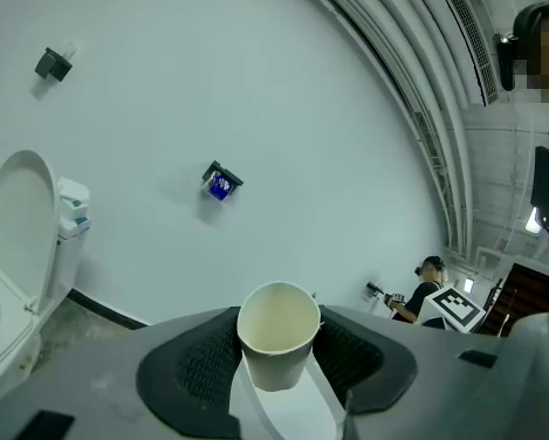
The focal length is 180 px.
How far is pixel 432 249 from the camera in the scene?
2285 millimetres

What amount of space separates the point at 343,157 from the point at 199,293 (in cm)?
125.1

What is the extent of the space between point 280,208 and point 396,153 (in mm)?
1240

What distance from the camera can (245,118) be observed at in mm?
823

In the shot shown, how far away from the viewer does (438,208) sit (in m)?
2.059

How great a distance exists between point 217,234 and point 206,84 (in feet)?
2.495

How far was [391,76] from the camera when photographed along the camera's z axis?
3.553 feet

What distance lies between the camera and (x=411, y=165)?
4.945ft

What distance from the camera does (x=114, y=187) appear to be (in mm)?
647

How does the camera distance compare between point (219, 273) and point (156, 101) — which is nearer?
point (156, 101)

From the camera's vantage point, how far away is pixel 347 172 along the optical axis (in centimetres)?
116.5

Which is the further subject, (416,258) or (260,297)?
(416,258)

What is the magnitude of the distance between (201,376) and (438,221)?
331.2 centimetres

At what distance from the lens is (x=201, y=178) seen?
0.810 m

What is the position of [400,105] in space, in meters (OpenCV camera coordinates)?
(1.084, -0.985, 1.175)

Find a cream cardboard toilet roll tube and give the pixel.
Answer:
[278,331]

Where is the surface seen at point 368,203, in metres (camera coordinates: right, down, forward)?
(0.751, -0.137, 1.323)

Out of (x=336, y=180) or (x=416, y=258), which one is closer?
(x=336, y=180)
